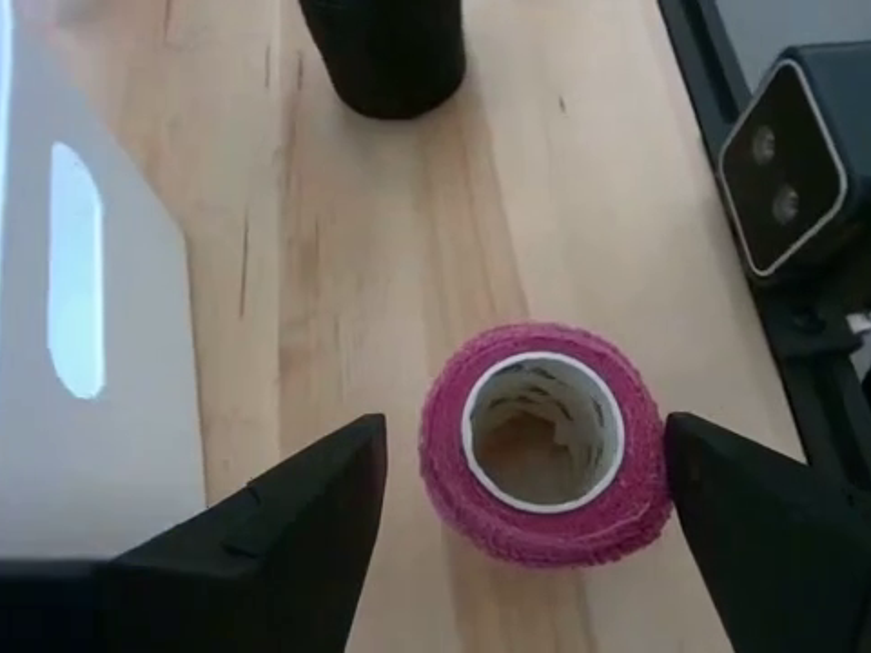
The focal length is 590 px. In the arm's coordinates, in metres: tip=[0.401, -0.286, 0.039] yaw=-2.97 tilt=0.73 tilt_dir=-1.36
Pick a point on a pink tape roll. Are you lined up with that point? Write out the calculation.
Pink tape roll: pixel (545, 441)
Where the gripper would land if lowered vertically: (520, 474)
Offset right in the picture ~ 0.007 m
Offset up in the picture ~ 0.009 m
Picture right, in the arm's axes = (cos(yaw), sin(yaw)) = (cos(-2.97), sin(-2.97)) = (-0.985, -0.171)
Picture up, in the arm's axes = (-sin(yaw), cos(yaw)) = (0.171, -0.985)
Move = offset right * picture right + offset up * picture up = 0.007 * (-0.985, -0.171) + 0.009 * (0.171, -0.985) = (-0.005, -0.010) m
New position = tip + move = (0.401, -0.286) + (-0.005, -0.010) = (0.396, -0.296) m
Distance to move = sqrt((-0.005)**2 + (-0.010)**2) = 0.011 m
Lined up (within 0.02 m)? 0.011 < 0.02, so yes
